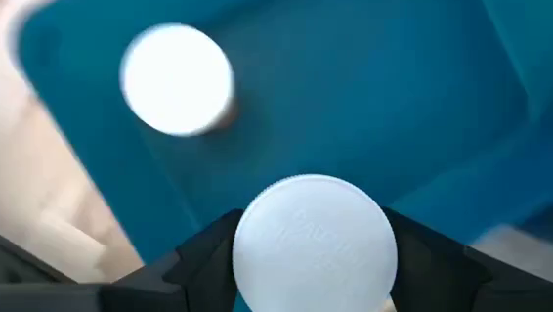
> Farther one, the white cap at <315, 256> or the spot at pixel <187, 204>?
The more distant is the spot at pixel <187, 204>.
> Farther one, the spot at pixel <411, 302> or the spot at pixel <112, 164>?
The more distant is the spot at pixel <112, 164>.
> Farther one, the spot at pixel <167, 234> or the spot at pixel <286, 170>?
The more distant is the spot at pixel <286, 170>.
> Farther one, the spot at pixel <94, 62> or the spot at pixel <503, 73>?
The more distant is the spot at pixel <503, 73>.
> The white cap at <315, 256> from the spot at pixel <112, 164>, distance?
Around 11.4 cm.
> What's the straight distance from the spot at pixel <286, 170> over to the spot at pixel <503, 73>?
approx 16.2 cm
